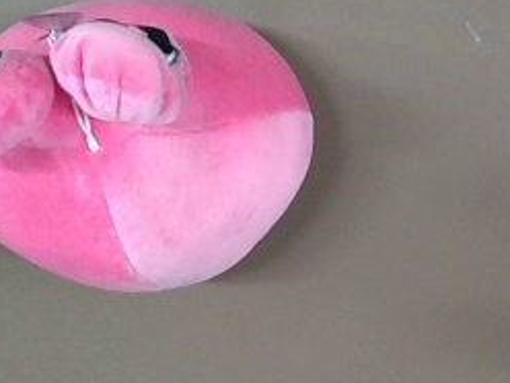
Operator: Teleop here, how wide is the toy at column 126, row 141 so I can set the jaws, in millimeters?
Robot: Probably around 166 mm.
